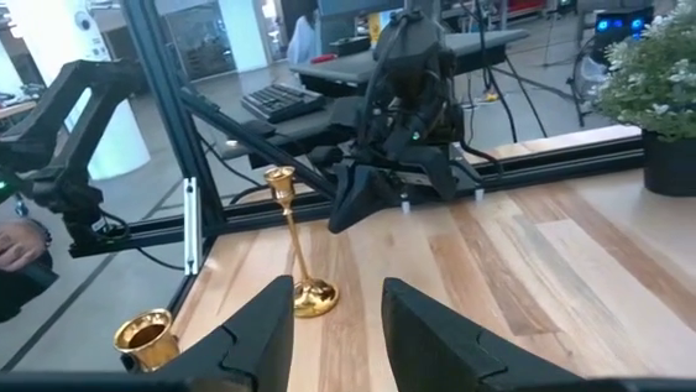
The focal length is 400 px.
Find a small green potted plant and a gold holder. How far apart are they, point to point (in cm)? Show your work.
Small green potted plant: at (648, 92), depth ≈ 41.4 cm
Gold holder: at (315, 291), depth ≈ 45.4 cm
Difference in the image plane ≈ 40.4 cm
Depth difference = 45.4 − 41.4 = 4.0 cm
Straight-line distance = √(difference in the image plane² + depth difference²) = √(40.4² + 4.0²) = 40.6 cm
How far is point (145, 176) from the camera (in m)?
3.664
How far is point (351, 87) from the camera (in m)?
0.923
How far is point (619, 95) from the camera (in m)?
0.437
